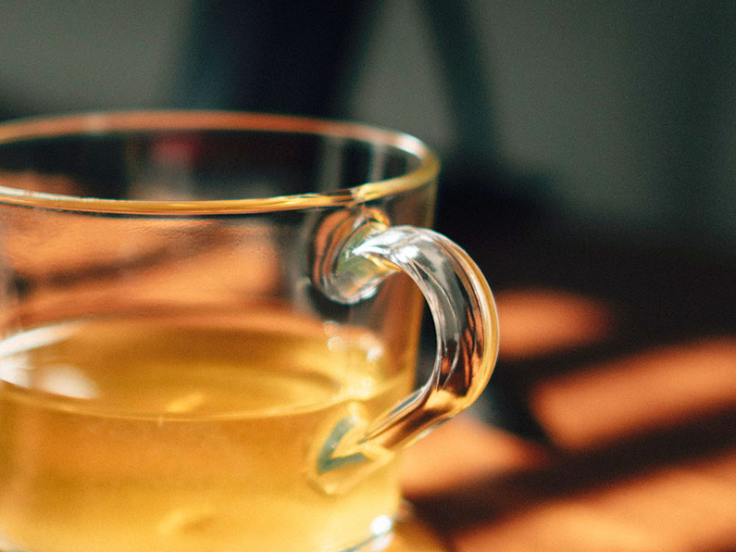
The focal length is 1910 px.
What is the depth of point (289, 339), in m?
0.37
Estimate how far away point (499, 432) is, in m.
0.45
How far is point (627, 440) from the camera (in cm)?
44.3
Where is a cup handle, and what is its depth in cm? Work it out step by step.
Pixel: (448, 318)
Edge pixels: (399, 226), (442, 420)
Size in pixels = √((442 - 399)² + (420 - 226)²) = 199 px
True size ≈ 3.3 cm
Depth = focal length · true size / size in pixels = 1910 · 3.3 / 199 = 31.7 cm
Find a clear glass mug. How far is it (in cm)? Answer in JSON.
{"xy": [193, 343], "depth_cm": 36.7}
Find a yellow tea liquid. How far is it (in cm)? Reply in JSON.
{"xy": [175, 443], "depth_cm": 32.6}
